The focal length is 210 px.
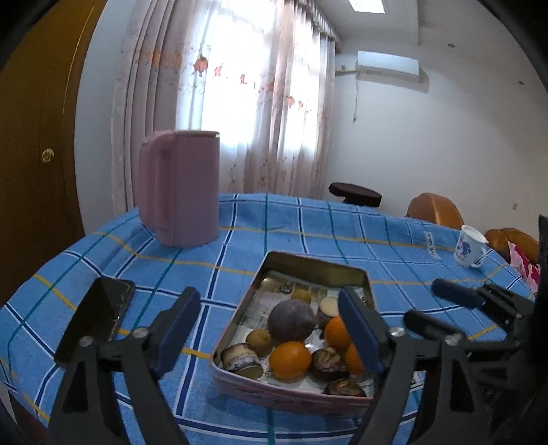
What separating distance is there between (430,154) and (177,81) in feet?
8.564

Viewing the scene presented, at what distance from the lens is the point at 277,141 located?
153.4cm

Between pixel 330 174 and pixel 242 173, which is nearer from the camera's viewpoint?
pixel 242 173

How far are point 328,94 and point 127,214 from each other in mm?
2501

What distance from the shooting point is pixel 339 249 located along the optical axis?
0.419m

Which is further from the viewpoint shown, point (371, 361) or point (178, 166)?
point (178, 166)

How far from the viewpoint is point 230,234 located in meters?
0.436

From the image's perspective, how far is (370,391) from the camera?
0.460 ft

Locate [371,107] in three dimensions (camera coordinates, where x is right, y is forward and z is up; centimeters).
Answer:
(128.8, 202.0, 157.3)

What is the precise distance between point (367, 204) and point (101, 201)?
7.330 feet

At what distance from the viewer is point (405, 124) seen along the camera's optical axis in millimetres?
1855

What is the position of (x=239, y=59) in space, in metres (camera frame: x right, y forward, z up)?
(-0.173, 0.946, 1.076)

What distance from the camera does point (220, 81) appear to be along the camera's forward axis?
3.059ft

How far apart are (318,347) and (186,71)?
119.5cm

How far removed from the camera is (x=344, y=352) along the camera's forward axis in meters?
0.176

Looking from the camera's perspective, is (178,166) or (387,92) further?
(387,92)

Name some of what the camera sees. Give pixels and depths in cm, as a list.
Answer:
- purple fruit (290,319): 18.7 cm

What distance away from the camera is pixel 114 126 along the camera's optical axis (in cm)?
56.3
